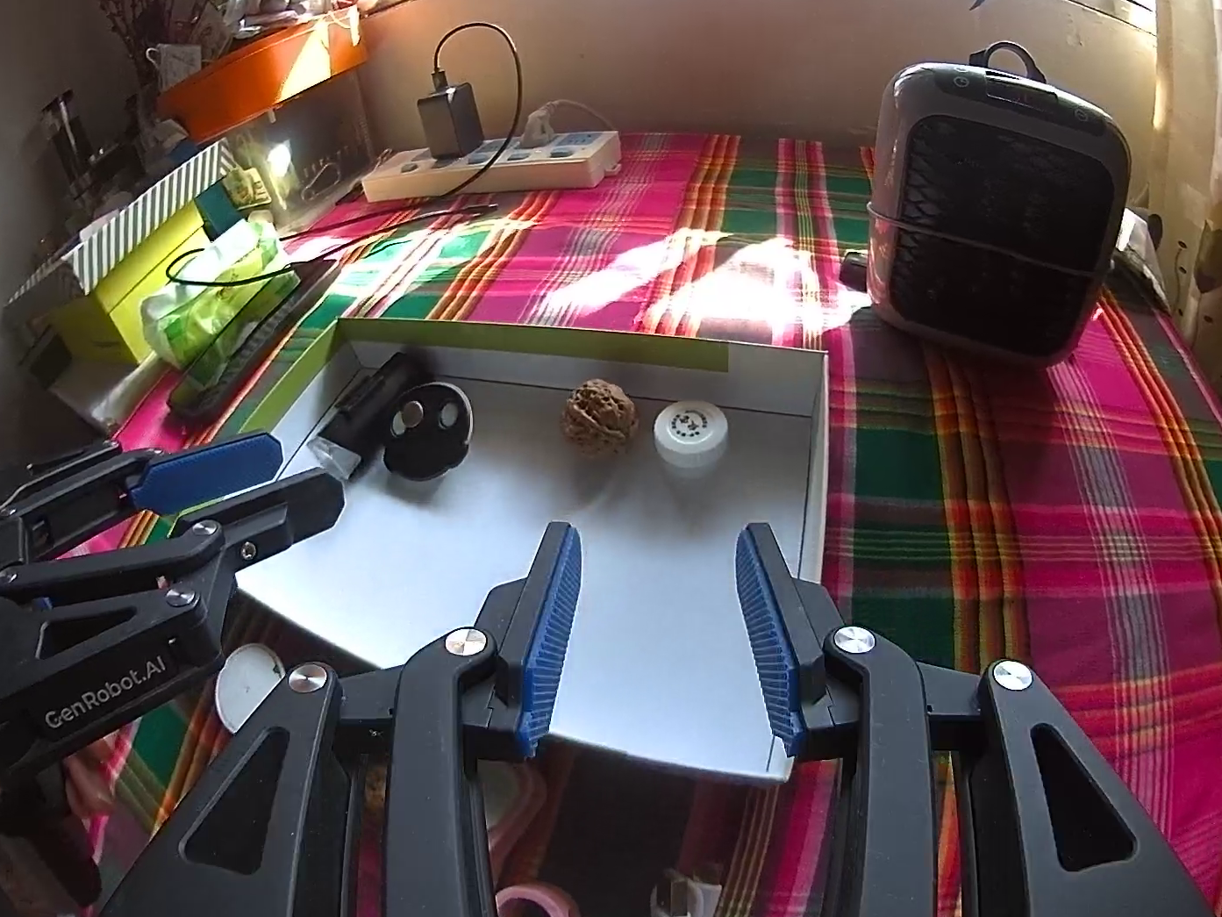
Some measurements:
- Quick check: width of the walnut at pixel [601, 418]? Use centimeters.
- 3 centimeters
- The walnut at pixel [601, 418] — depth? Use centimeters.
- 19 centimeters
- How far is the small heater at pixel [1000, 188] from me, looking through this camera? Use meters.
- 0.17 meters
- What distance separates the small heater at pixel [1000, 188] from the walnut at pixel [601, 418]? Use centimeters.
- 18 centimeters
